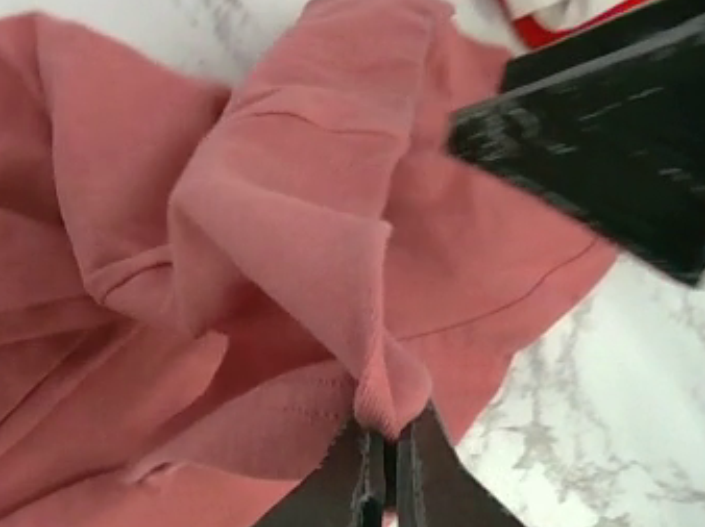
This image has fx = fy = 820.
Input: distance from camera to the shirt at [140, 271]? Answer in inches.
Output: 11.1
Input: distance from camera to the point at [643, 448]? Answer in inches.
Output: 18.0
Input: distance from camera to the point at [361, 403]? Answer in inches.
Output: 5.1
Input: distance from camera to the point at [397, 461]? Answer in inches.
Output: 4.3
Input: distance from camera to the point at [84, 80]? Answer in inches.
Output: 12.1
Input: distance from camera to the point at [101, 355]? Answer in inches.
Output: 12.2
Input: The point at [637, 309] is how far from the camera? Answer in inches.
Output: 19.2
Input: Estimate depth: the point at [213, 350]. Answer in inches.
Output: 13.1
